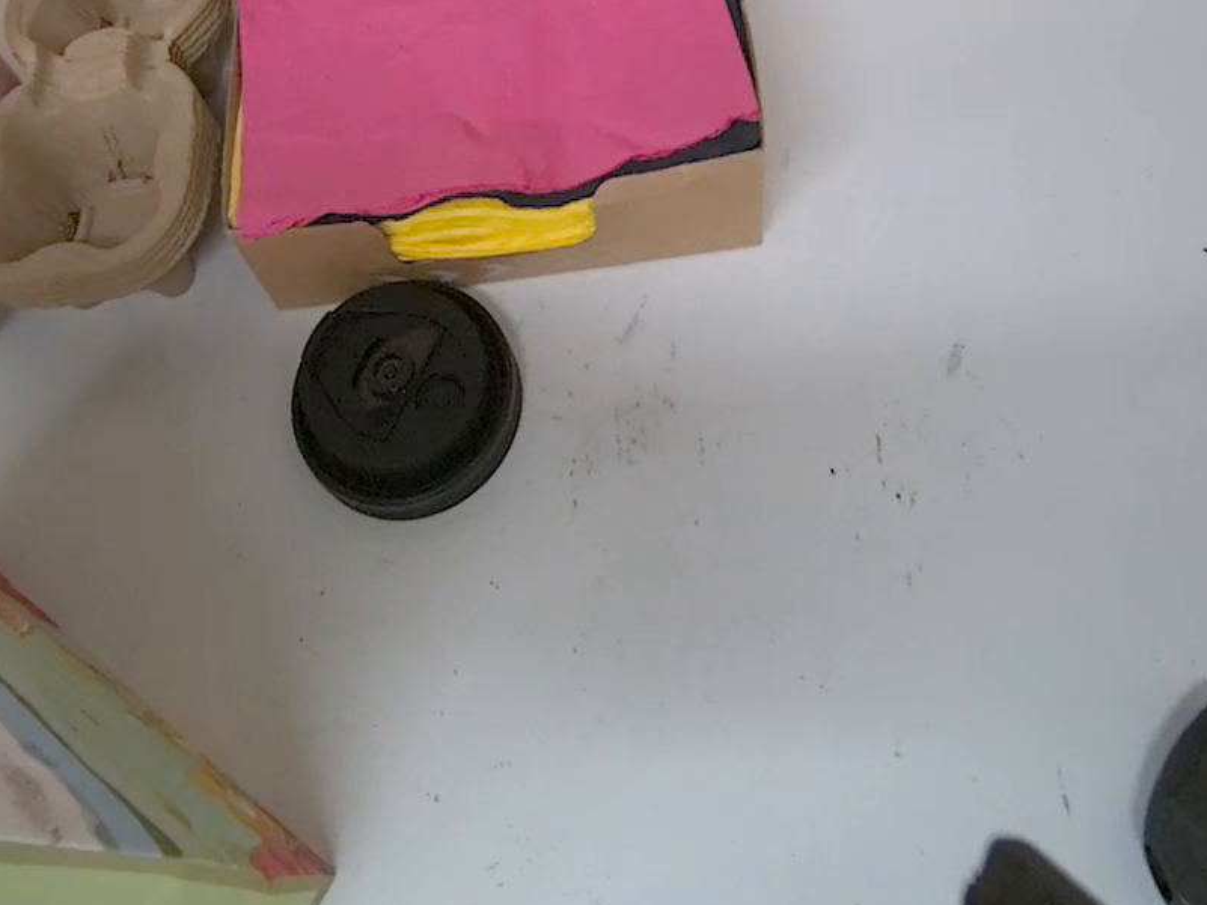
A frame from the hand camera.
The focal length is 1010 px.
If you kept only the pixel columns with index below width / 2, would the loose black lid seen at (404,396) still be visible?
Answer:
Yes.
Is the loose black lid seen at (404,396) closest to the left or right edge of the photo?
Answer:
Left.
